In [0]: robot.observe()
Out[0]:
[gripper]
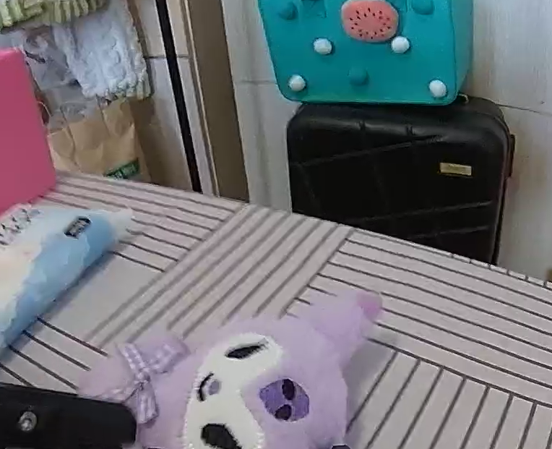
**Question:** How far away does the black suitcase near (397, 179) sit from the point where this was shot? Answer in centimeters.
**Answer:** 82.7cm

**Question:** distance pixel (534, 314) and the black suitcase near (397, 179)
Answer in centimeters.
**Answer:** 61.4cm

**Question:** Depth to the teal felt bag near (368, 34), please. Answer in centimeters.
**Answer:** 76.5cm

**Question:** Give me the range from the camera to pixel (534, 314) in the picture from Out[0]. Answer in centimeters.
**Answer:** 22.7cm

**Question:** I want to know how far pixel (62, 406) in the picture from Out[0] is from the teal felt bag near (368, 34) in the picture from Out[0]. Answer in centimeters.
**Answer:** 74.4cm

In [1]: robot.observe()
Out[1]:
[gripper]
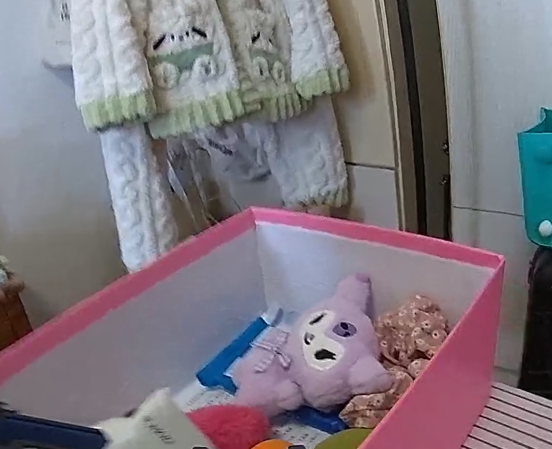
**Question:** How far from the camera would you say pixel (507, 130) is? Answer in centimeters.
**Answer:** 96.1cm

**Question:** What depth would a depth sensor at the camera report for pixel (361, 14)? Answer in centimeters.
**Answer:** 114.9cm

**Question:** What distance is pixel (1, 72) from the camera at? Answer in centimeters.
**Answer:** 129.8cm

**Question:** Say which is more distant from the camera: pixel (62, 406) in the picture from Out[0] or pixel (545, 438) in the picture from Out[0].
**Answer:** pixel (545, 438) in the picture from Out[0]

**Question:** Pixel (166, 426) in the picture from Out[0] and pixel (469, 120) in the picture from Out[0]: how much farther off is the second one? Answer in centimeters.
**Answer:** 63.7cm

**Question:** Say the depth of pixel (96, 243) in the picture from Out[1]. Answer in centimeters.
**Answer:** 158.2cm

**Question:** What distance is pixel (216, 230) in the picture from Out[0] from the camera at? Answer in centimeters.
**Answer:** 30.4cm

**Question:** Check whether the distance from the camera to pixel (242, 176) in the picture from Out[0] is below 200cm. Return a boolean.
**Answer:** true

